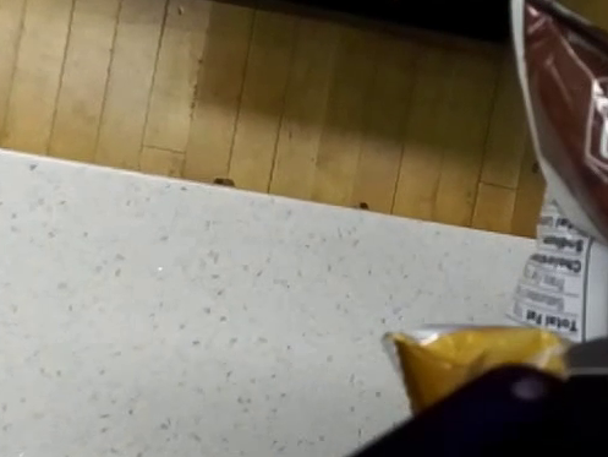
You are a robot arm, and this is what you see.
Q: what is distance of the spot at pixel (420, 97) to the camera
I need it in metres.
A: approx. 1.27 meters
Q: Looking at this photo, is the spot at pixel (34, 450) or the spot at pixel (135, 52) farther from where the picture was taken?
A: the spot at pixel (135, 52)
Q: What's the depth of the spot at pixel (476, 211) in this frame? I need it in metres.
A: approx. 1.27 meters
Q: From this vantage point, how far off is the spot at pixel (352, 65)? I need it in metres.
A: approx. 1.27 meters
